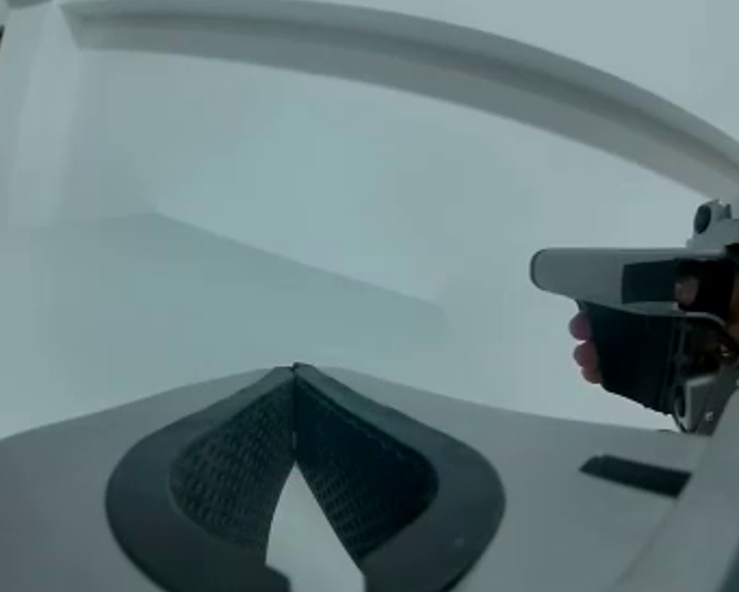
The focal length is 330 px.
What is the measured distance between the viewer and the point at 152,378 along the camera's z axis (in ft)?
1.157

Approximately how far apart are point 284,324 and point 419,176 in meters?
0.563

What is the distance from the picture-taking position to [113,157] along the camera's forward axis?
880 millimetres

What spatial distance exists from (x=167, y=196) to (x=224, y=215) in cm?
23.0

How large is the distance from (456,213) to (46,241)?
102.7 cm

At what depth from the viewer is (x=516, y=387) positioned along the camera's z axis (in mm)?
1089

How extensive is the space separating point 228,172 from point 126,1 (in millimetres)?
728

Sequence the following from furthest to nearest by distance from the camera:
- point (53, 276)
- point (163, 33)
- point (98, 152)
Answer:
1. point (98, 152)
2. point (163, 33)
3. point (53, 276)

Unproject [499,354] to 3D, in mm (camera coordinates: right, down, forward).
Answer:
(398, 187, 1054)

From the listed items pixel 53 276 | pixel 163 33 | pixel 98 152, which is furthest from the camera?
pixel 98 152

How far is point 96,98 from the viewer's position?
802 millimetres

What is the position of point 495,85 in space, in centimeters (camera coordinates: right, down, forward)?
(38.7, -55.9, 80.7)

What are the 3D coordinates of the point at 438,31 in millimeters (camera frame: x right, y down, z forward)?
(220, -655, 684)

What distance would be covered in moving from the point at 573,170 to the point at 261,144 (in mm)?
928

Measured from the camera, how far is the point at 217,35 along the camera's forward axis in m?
0.746

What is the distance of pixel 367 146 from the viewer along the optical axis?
867 millimetres

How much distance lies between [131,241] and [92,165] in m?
0.629

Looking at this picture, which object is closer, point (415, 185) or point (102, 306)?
point (102, 306)

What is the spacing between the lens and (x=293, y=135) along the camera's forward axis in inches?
33.75

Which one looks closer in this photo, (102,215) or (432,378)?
(432,378)

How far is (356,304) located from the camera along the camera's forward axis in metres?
0.810

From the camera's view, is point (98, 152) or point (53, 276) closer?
point (53, 276)

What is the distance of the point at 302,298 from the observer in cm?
74.2
